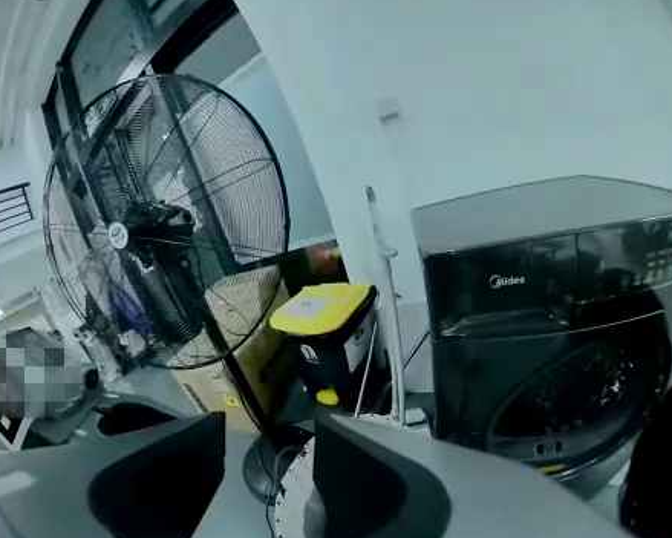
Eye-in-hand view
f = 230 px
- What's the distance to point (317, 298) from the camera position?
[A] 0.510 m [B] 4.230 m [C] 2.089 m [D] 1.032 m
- [D]
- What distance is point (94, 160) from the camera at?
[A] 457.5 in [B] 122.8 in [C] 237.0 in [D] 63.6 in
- [D]
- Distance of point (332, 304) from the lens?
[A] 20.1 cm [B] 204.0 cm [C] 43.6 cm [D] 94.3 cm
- [D]
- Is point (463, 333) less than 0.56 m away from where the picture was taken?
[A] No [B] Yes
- [B]
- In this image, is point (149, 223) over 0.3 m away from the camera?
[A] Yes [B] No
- [A]
